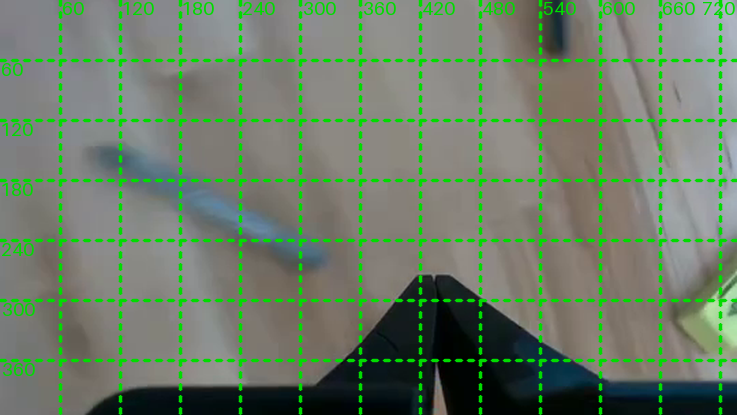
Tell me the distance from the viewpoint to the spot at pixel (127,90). about 16.3 centimetres
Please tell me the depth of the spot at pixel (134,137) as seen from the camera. about 16.2 centimetres
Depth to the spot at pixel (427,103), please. about 16.1 centimetres
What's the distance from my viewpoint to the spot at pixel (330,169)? about 16.1 centimetres
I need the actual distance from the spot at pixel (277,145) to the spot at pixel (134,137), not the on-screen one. about 5.1 centimetres
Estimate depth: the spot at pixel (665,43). about 16.0 centimetres
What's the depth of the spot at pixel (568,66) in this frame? about 16.1 centimetres
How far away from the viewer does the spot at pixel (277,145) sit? about 16.2 centimetres
